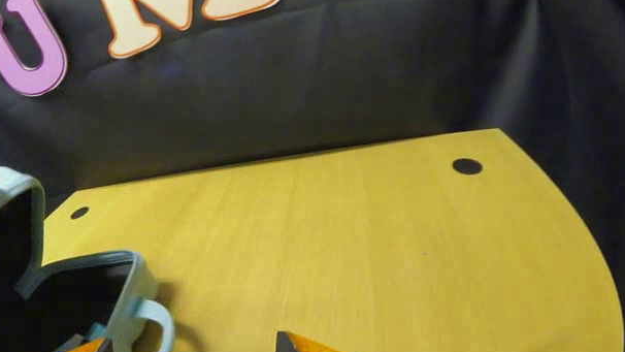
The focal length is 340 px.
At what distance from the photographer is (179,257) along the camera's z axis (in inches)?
18.14

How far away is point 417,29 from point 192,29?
0.452m

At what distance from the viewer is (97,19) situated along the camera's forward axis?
0.517 meters

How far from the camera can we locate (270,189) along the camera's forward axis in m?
0.607

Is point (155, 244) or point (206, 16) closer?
point (155, 244)

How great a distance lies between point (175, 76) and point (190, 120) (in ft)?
0.361

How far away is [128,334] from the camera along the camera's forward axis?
287mm

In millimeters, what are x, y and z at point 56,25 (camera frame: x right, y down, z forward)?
(-511, -407, 497)

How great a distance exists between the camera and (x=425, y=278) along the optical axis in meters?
0.377

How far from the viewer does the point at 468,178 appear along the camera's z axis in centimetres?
55.0

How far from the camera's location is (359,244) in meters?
0.448

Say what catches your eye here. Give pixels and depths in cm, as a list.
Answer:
- table (355, 255): 43.0 cm

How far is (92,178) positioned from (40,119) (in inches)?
8.82

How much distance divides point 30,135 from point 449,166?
0.960 m

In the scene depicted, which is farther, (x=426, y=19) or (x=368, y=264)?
(x=426, y=19)

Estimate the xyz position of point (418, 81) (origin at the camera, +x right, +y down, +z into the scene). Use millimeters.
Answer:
(237, -220, 654)

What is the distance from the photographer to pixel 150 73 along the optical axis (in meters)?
0.594

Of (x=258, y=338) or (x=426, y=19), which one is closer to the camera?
(x=258, y=338)
